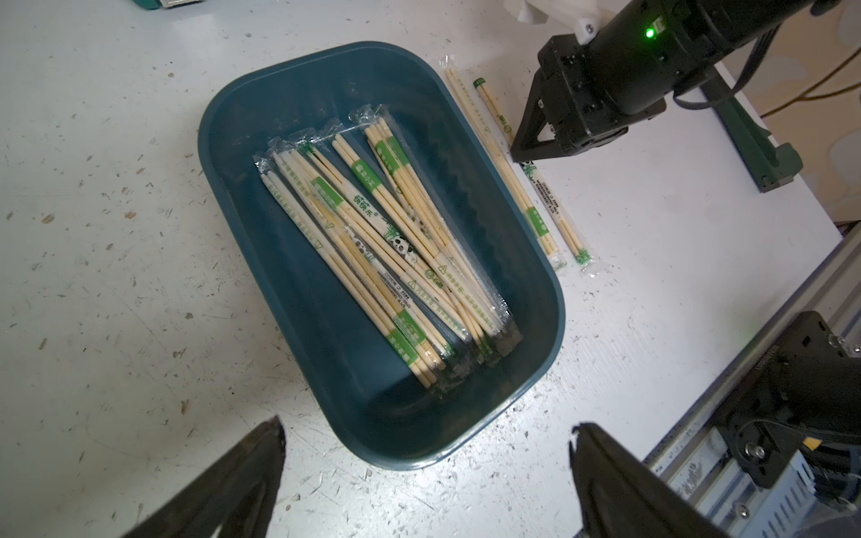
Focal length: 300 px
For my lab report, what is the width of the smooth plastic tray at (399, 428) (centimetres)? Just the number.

16.5

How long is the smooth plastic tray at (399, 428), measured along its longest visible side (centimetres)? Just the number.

24.4

